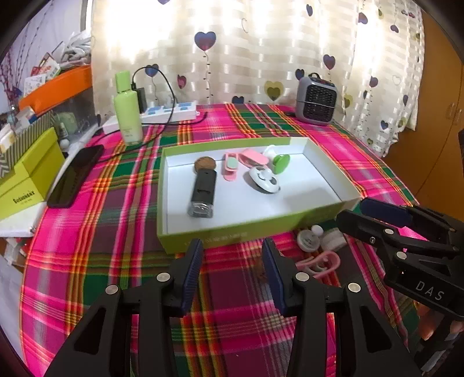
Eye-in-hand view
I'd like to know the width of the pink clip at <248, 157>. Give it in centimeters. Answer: 2.6
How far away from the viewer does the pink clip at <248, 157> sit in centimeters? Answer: 24.8
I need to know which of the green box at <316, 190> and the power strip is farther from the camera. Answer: power strip
